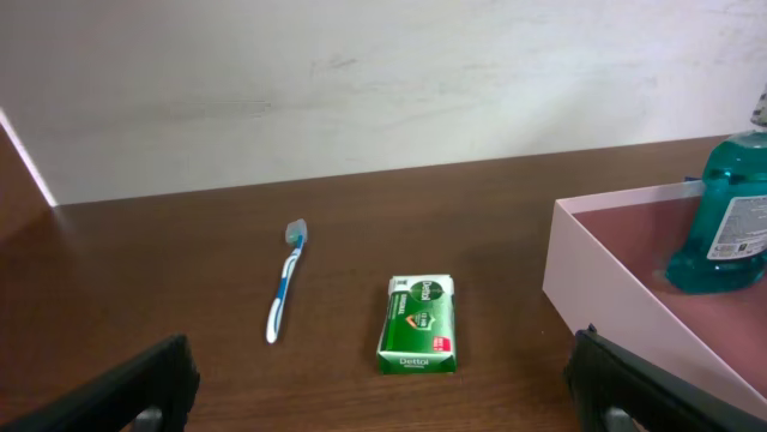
In the camera view, is neither 'the gripper is right of the toothbrush at (x=296, y=232)' nor 'the toothbrush at (x=296, y=232) is left of the gripper' false?
A. no
B. yes
B.
Which vertical edge of the frame is not the closest one to the teal mouthwash bottle at (x=717, y=263), right or left?
A. right
B. left
B.
Does a tool sliding straight from the toothbrush at (x=296, y=232) to the teal mouthwash bottle at (x=717, y=263) move toward the image's left edge?
A. no
B. yes
A.
Suppose a depth sensor read the teal mouthwash bottle at (x=717, y=263) as exactly as far away as the toothbrush at (x=296, y=232), and the reading for the toothbrush at (x=296, y=232) was accurate. Was the reading for the teal mouthwash bottle at (x=717, y=263) too high or too low?
A. too low
B. too high
B.
